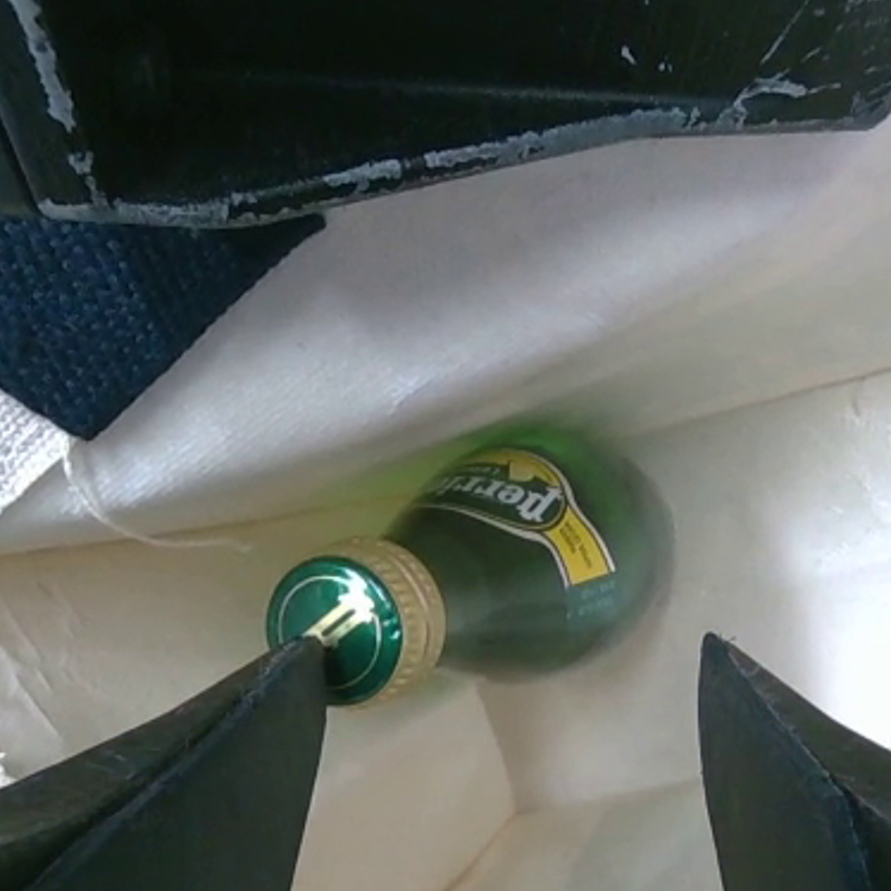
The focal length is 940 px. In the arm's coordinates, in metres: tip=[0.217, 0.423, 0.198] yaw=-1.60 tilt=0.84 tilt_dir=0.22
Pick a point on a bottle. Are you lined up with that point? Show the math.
Bottle: pixel (530, 553)
Spot straight below the gripper: (612, 595)
Gap right in the image ≈ -0.012 m
Gap up in the image ≈ 0.012 m
Image right, in the arm's axes = (cos(yaw), sin(yaw)) = (cos(-1.60), sin(-1.60)) = (-0.029, -1.000)
Image up, in the arm's axes = (-sin(yaw), cos(yaw)) = (1.000, -0.029)
Move = gap right · image right + gap up · image up = -0.012 · (-0.029, -1.000) + 0.012 · (1.000, -0.029) = (0.012, 0.012) m
New position = tip + move = (0.217, 0.423) + (0.012, 0.012) = (0.229, 0.435) m
Distance to move = √(0.012² + 0.012²) = 0.017 m
Lined up (within 0.02 m)? 0.017 < 0.02, so yes
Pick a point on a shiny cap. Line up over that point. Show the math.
Shiny cap: pixel (365, 596)
Spot straight below the gripper: (612, 595)
Gap right in the image ≈ -0.023 m
Gap up in the image ≈ 0.009 m
Image right, in the arm's axes = (cos(yaw), sin(yaw)) = (cos(-1.60), sin(-1.60)) = (-0.029, -1.000)
Image up, in the arm's axes = (-sin(yaw), cos(yaw)) = (1.000, -0.029)
Move = gap right · image right + gap up · image up = -0.023 · (-0.029, -1.000) + 0.009 · (1.000, -0.029) = (0.010, 0.023) m
New position = tip + move = (0.217, 0.423) + (0.010, 0.023) = (0.227, 0.446) m
Distance to move = √(0.010² + 0.023²) = 0.025 m
Lined up before moving (within 0.02 m)? 0.025 ≥ 0.02, so no
